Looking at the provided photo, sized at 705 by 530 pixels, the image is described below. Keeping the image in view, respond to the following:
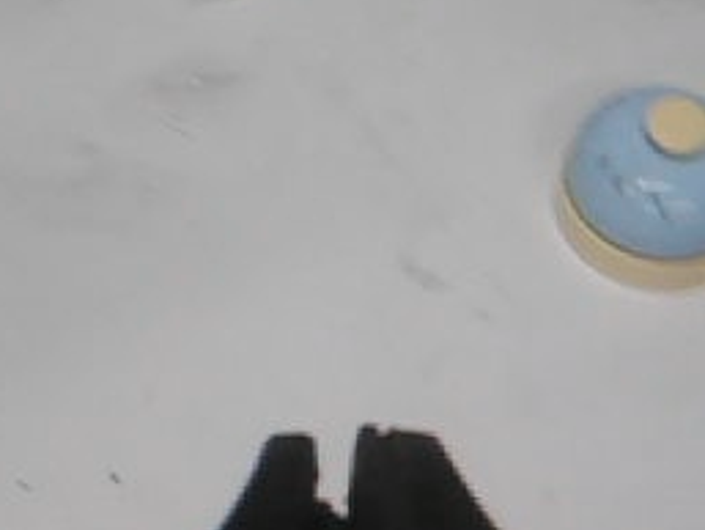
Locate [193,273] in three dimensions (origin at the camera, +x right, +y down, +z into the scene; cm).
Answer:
(-4.9, 0.2, 41.4)

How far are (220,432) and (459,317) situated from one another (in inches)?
3.18

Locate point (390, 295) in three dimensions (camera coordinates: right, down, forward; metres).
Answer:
(0.012, 0.009, 0.412)

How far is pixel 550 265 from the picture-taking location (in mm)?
421

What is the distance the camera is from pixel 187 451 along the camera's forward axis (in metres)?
0.379

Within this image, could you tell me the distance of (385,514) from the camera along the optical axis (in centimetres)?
10.5

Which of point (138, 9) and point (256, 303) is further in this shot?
point (138, 9)

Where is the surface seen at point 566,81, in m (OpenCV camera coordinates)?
(0.074, -0.064, 0.466)

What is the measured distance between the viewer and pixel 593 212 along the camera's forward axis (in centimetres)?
41.0

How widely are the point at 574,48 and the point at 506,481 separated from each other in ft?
0.561

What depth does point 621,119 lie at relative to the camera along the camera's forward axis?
0.408 meters

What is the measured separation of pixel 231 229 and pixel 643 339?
0.431ft

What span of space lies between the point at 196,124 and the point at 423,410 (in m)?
0.128

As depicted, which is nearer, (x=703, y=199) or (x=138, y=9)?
(x=703, y=199)

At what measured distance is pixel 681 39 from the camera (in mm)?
479

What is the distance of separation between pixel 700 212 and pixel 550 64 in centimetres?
9.7

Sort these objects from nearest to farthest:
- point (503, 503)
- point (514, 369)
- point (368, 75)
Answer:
point (503, 503), point (514, 369), point (368, 75)

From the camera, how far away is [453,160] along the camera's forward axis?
17.45 inches

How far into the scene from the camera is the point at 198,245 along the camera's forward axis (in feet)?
1.377

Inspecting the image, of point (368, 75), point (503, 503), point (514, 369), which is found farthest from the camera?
point (368, 75)

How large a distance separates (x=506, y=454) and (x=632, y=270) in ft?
0.238

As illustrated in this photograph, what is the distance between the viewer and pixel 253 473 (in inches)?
4.57

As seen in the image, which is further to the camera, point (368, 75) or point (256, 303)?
point (368, 75)
